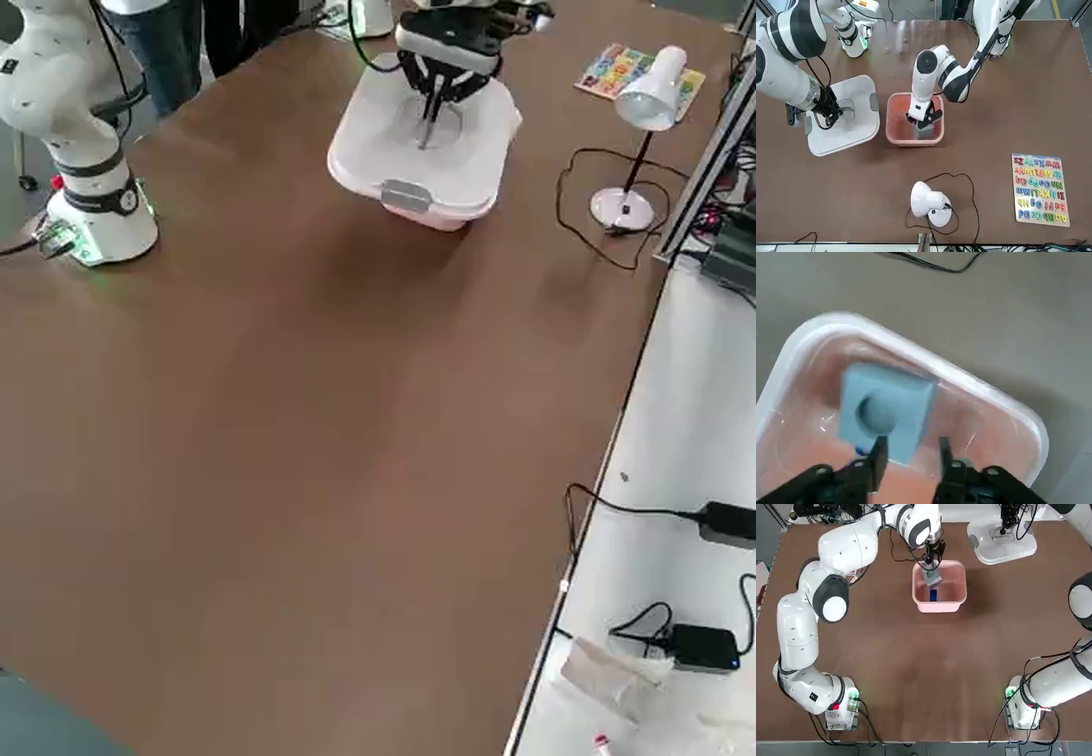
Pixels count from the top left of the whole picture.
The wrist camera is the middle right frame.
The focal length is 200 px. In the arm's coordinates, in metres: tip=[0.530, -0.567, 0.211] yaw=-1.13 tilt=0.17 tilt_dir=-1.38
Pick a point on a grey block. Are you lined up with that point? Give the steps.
Grey block: at (885, 409)
Where the gripper would land: (906, 406)
Error right in the picture ≈ -0.027 m
Error up in the picture ≈ -0.006 m
Picture right, in the arm's axes = (cos(yaw), sin(yaw)) = (cos(-1.13), sin(-1.13)) = (0.427, -0.904)
Picture up, in the arm's axes = (-sin(yaw), cos(yaw)) = (0.904, 0.427)
Move = error right * picture right + error up * picture up = -0.027 * (0.427, -0.904) + (-0.006) * (0.904, 0.427) = (-0.017, 0.022) m
New position = tip + move = (0.530, -0.567) + (-0.017, 0.022) = (0.513, -0.545) m
Length of the move = sqrt((-0.017)^2 + 0.022^2) = 0.028 m
Lined up (within 0.02 m)? 0.028 >= 0.02, so no
